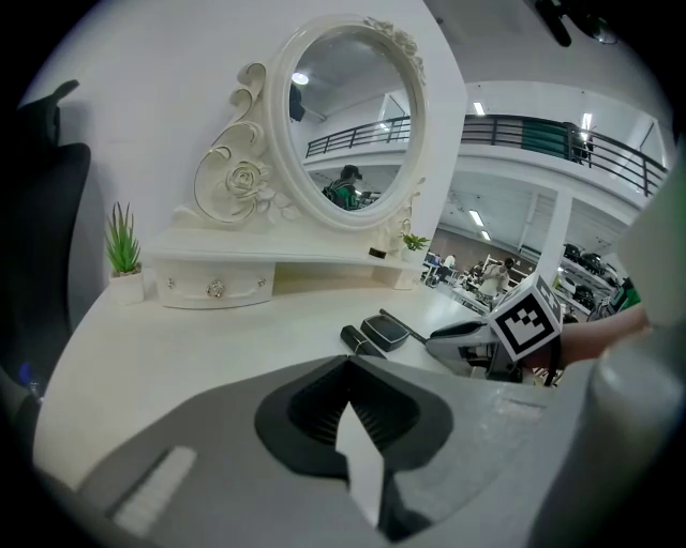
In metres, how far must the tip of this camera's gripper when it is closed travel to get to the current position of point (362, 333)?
0.15

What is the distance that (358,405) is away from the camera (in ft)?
0.29

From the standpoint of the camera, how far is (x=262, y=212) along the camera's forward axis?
11.26 inches

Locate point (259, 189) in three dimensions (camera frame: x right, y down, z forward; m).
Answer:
(-0.160, -0.161, 0.264)

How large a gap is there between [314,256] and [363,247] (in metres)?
0.27

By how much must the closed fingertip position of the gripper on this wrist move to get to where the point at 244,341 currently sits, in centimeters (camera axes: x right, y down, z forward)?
(-12.9, 2.8, 5.9)

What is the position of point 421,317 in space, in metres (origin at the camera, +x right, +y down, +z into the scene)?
(0.195, 0.107, 0.379)

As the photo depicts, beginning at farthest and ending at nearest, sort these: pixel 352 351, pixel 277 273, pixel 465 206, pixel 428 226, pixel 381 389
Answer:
pixel 465 206, pixel 428 226, pixel 277 273, pixel 352 351, pixel 381 389

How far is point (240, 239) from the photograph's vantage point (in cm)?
24.1

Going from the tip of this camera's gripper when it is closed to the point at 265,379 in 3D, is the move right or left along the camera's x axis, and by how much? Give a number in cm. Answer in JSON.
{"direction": "left", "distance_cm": 4.9}

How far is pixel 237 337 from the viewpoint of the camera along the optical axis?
17.0 centimetres

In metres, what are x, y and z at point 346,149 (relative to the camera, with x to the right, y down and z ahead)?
(0.058, -3.797, 4.134)

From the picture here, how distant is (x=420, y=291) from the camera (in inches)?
23.05

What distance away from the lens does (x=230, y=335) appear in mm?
168

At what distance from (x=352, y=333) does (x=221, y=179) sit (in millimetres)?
331

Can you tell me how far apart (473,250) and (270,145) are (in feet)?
17.96

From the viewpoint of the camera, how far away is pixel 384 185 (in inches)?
147.85

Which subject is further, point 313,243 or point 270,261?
point 313,243

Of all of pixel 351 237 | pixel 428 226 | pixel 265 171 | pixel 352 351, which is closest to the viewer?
pixel 352 351

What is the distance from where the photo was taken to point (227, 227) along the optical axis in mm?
255

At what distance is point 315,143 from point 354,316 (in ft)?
22.72

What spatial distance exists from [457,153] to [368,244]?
0.84 m

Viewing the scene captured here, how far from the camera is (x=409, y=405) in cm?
5.5

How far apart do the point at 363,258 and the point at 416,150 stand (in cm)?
46.8

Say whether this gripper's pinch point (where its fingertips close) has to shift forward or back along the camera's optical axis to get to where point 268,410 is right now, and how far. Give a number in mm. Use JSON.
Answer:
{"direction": "back", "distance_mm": 63}

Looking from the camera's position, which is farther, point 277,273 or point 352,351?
point 277,273

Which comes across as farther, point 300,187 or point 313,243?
point 313,243
